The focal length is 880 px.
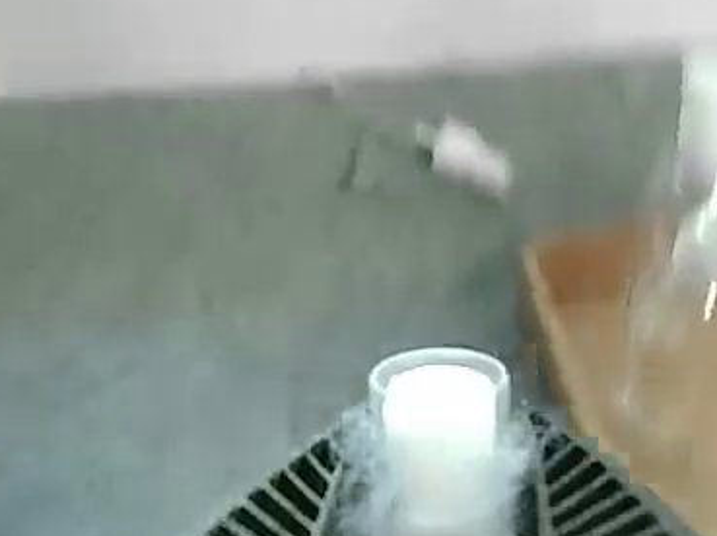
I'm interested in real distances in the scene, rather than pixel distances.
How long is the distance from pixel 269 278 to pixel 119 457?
110mm

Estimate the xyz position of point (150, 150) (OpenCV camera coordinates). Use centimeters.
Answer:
(-11.5, -6.5, 50.0)

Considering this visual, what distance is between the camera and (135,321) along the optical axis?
0.432m

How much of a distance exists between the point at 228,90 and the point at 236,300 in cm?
14.9

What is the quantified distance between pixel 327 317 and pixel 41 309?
0.142m

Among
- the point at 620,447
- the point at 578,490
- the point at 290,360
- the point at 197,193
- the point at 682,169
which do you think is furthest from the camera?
the point at 197,193

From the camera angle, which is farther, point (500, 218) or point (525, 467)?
point (500, 218)

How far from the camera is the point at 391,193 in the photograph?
1.519 feet

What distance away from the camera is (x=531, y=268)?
376 millimetres

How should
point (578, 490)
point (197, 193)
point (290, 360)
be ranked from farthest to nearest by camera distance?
point (197, 193), point (290, 360), point (578, 490)

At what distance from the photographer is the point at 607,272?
40.6 cm

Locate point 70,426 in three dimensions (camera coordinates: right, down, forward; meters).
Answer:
(-0.129, 0.072, 0.402)

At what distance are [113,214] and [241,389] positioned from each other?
133 mm

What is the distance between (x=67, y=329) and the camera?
1.425 feet

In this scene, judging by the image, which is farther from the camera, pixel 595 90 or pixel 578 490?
pixel 595 90

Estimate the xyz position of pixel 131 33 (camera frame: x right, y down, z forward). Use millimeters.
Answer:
(-125, -129, 503)

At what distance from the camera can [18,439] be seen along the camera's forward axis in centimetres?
40.1

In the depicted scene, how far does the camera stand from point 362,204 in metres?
0.461

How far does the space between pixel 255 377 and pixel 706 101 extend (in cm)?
22.6

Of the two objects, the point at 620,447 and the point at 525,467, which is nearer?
the point at 525,467

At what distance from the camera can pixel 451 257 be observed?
0.434m

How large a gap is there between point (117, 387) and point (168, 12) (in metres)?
0.210

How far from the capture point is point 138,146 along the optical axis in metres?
0.502
